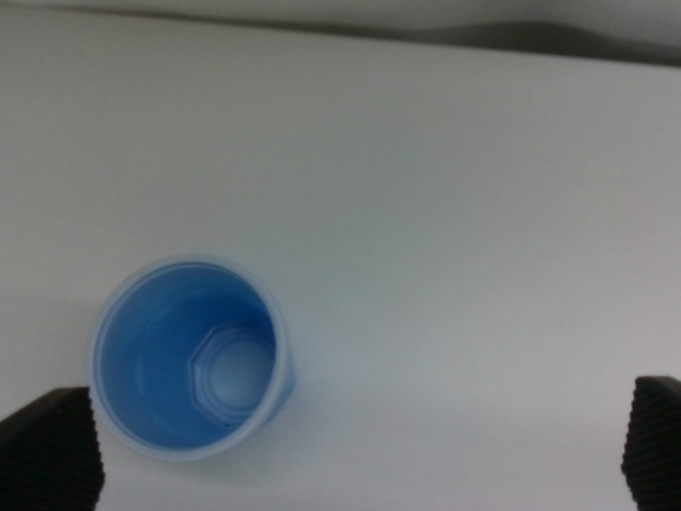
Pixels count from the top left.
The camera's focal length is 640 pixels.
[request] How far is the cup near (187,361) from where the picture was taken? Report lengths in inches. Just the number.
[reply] 11.8
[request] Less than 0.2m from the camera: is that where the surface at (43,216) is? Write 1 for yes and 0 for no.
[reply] 0
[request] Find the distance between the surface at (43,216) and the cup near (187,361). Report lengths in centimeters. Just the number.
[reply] 11.8
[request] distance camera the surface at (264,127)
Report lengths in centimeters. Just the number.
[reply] 34.0
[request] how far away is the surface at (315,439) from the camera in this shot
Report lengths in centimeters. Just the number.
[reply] 29.1
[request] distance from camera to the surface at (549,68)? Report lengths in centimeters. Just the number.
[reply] 33.2
